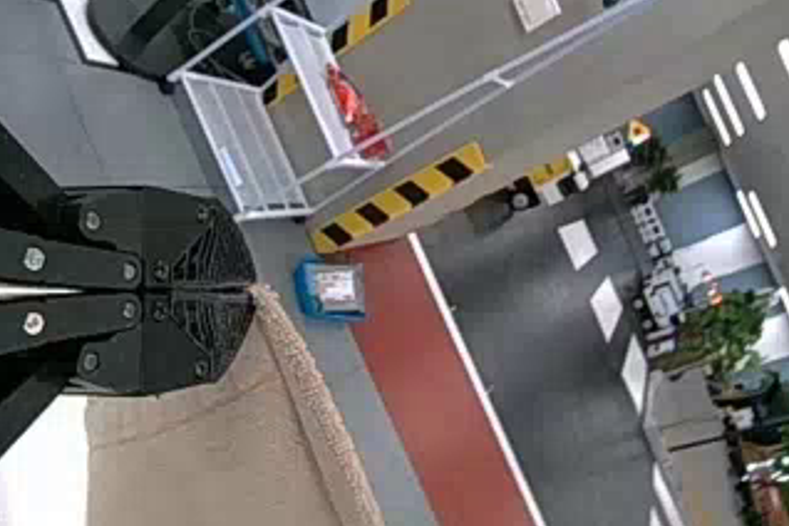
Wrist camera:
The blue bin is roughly 0.9 feet across.
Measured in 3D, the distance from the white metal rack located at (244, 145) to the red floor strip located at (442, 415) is 4.9 feet.
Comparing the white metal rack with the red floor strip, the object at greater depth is the red floor strip.
